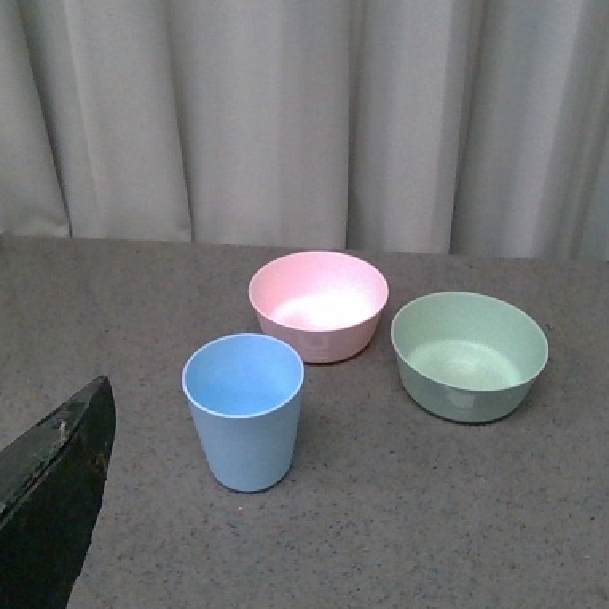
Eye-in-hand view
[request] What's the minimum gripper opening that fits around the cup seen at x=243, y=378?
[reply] It measures about 0.066 meters.
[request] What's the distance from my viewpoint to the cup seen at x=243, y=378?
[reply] Roughly 0.448 meters.
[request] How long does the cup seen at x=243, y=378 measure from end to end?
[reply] That's around 0.104 meters.
